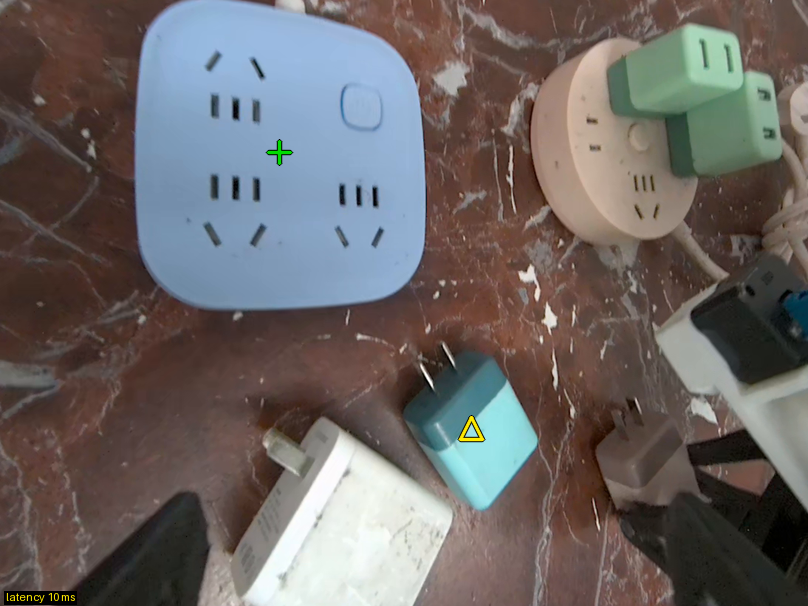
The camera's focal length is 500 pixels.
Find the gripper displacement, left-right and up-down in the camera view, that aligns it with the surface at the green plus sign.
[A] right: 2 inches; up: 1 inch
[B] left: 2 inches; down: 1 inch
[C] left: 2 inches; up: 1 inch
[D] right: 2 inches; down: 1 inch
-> [C]
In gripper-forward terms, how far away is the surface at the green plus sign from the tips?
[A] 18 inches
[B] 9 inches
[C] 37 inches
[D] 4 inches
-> [D]
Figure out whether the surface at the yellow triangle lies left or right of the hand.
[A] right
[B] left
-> [A]
